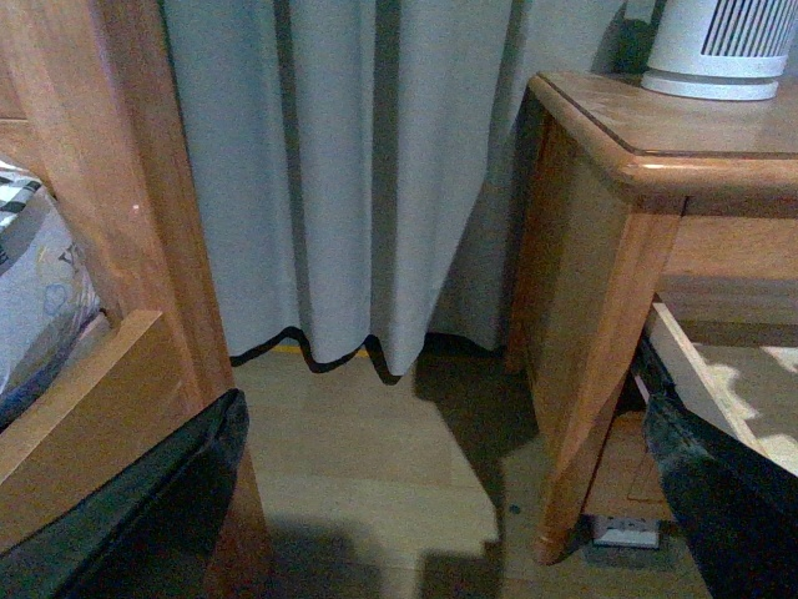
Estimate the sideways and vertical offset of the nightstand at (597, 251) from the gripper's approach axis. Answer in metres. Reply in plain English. You'd move 0.159 m right and 0.099 m down.
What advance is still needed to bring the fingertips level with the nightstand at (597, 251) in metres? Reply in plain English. Roughly 0.306 m ahead of the tips.
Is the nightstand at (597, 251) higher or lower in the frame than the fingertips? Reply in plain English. The nightstand at (597, 251) is higher in the frame.
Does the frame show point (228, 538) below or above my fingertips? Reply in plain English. In the frame, point (228, 538) is below the fingertips.
